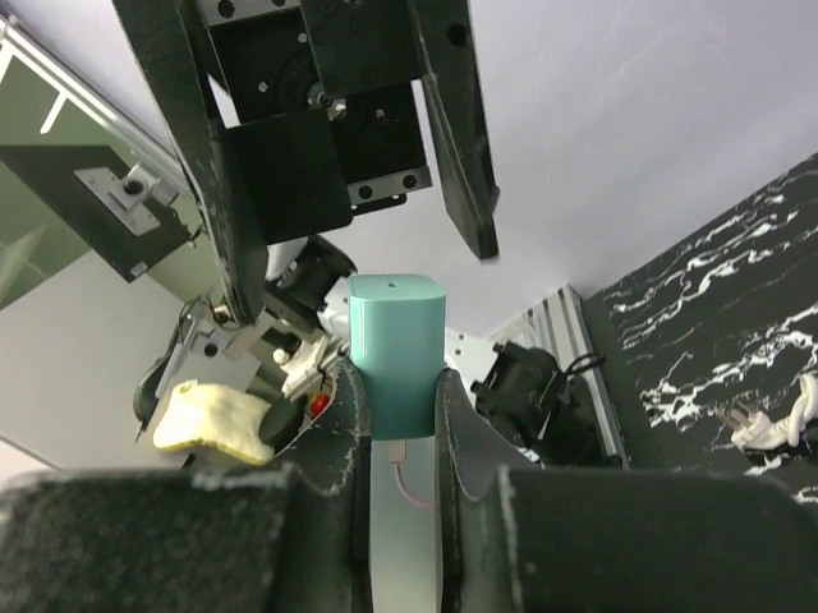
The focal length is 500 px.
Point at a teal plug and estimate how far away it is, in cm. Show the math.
Pixel: (396, 309)
Opposite edges: (352, 358), (442, 355)
Span in pixels = √((442 − 352)² + (358 − 355)²) = 90 px
Actual span ≈ 2.5 cm
Depth = focal length × actual span / span in pixels = 500 × 2.5 / 90 = 13.9 cm
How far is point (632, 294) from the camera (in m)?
0.658
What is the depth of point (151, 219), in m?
0.773
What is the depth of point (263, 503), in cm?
4.2
